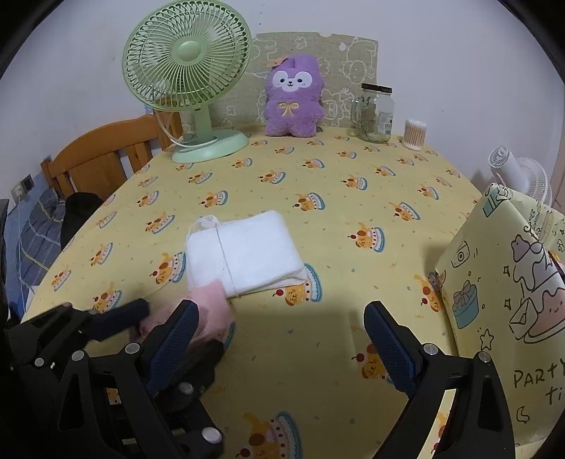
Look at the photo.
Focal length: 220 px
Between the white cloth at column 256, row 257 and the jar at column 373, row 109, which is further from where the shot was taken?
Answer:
The more distant is the jar.
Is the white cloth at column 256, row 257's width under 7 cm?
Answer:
no
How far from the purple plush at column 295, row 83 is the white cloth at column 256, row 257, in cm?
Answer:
The distance is about 43.0 cm.
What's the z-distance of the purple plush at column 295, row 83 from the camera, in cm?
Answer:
Estimated at 38.5 cm.
